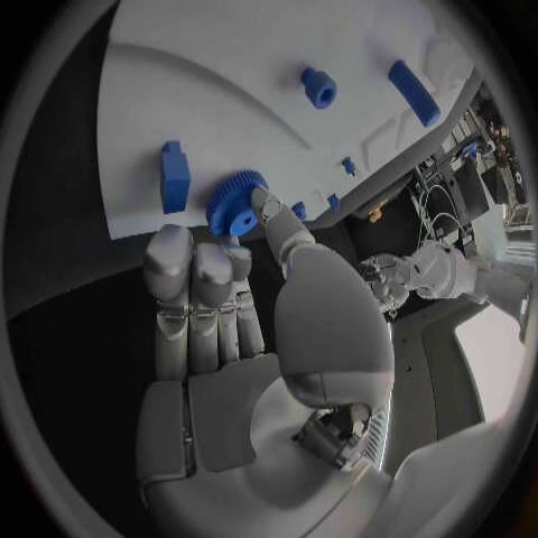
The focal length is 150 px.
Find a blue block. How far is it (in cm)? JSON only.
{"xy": [174, 175], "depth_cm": 5.5}
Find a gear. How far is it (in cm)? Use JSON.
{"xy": [233, 204], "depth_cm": 12.7}
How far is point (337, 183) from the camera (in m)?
0.221
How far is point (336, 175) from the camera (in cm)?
19.4
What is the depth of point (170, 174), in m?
0.054
